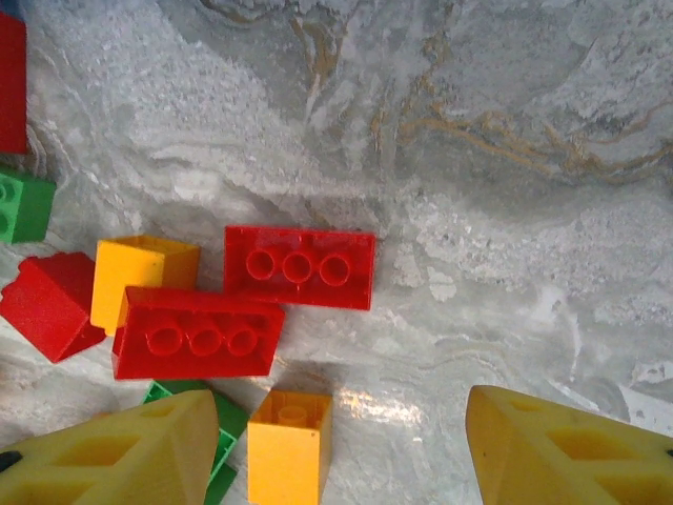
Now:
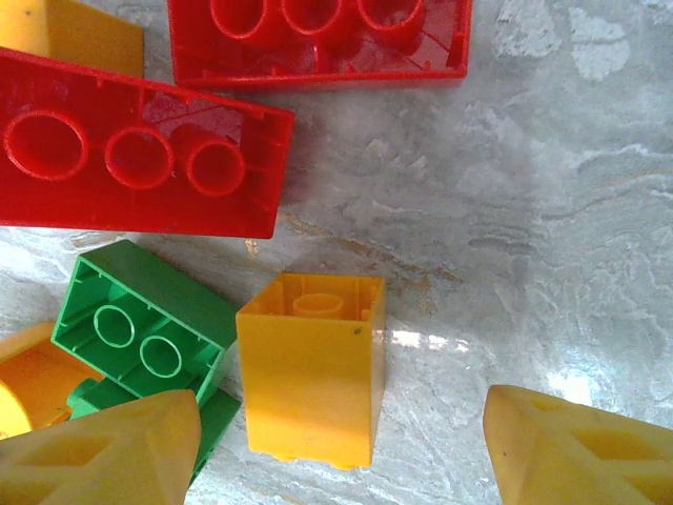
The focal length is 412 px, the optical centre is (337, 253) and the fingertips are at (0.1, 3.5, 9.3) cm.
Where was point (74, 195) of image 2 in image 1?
[172, 361]
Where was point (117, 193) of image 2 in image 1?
[192, 358]
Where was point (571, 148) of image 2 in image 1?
[431, 333]
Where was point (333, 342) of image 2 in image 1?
[299, 440]
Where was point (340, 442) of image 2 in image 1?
[300, 499]
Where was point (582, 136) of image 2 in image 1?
[436, 327]
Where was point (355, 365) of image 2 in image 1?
[311, 453]
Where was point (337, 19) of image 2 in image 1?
[309, 277]
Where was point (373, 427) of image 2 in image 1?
[320, 491]
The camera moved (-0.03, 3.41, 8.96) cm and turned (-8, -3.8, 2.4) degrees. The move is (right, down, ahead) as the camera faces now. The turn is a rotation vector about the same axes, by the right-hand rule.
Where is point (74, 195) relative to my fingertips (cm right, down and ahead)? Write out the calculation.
Match in image 1: (172, 361)
Lens distortion: small
Corrected for the turn = (172, 361) rotated by (8, 3.8, -2.4) degrees = (210, 305)
Disparity in x = 210 - 74 = 136 px
Pixels from centre = 210 - 337 = -127 px
Depth = (focal length * move right - pixels from centre * move ahead) / disparity = (412 * (-0.03) - (-127) * 8.96) / 136 = (-12.36 - (-1137.92)) / 136 = 1125.56 / 136 = 8.3 cm
Right of the camera = (x - centre x) * depth / focal length = (74 - 337) * 8.3 / 412 = -5.3 cm
Down from the camera = (y - centre y) * depth / focal length = (195 - 253) * 8.3 / 412 = -1.2 cm
From the fingertips = (right, down, depth) - fingertips = (-5.3, -1.2, 8.3) - (0.1, 3.5, 9.3) = (-5.4, -4.7, -1.0) cm
If I closed now, would that point be between the fingertips? no
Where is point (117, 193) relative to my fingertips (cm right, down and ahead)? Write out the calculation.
Match in image 1: (192, 358)
Lens distortion: small
Corrected for the turn = (192, 358) rotated by (8, 3.8, -2.4) degrees = (228, 302)
Disparity in x = 228 - 117 = 111 px
Pixels from centre = 228 - 337 = -109 px
Depth = (focal length * move right - pixels from centre * move ahead) / disparity = (412 * (-0.03) - (-109) * 8.96) / 111 = (-12.36 - (-976.64)) / 111 = 964.28 / 111 = 8.7 cm
Right of the camera = (x - centre x) * depth / focal length = (117 - 337) * 8.7 / 412 = -4.6 cm
Down from the camera = (y - centre y) * depth / focal length = (193 - 253) * 8.7 / 412 = -1.3 cm
From the fingertips = (right, down, depth) - fingertips = (-4.6, -1.3, 8.7) - (0.1, 3.5, 9.3) = (-4.7, -4.8, -0.6) cm
If I closed now, would that point be between the fingertips? no
